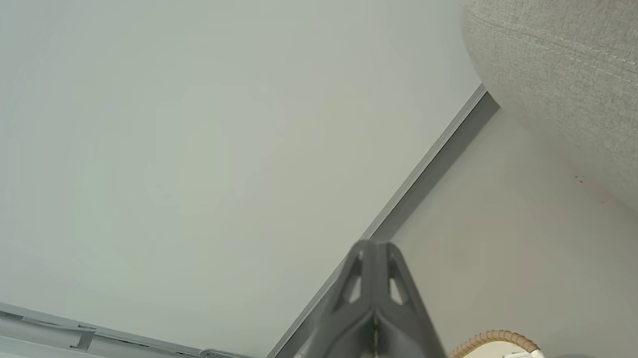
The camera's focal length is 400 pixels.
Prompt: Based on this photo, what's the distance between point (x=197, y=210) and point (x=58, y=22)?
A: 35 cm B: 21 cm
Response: A

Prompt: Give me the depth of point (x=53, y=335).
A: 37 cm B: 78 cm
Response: B

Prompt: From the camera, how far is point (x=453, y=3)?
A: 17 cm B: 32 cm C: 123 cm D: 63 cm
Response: D

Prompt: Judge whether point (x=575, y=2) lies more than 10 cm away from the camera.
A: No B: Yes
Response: B

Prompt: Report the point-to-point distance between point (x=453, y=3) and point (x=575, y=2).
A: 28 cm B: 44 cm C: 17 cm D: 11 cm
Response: B

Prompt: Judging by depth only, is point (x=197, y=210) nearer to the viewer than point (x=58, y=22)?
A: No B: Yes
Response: A

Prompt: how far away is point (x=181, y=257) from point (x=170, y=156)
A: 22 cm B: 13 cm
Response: A

